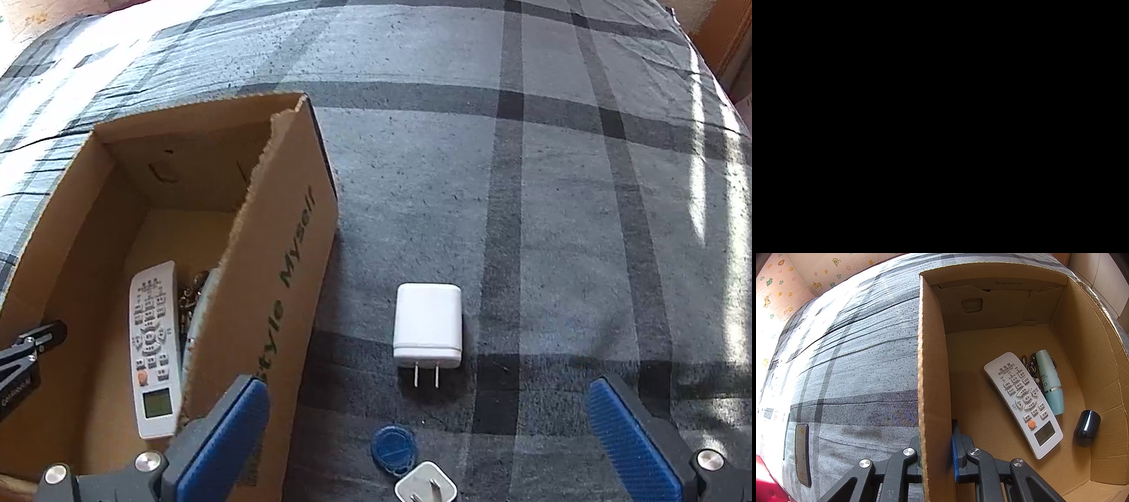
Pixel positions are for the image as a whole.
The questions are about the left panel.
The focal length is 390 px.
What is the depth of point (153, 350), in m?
0.222
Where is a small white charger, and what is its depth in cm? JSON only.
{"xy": [427, 490], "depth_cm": 18.3}
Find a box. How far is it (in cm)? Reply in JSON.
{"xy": [288, 306], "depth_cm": 21.0}
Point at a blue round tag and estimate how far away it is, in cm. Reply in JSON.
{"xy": [393, 449], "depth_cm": 21.2}
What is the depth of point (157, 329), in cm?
23.0
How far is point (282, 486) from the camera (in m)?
0.200
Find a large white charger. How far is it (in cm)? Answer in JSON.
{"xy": [429, 325], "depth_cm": 23.9}
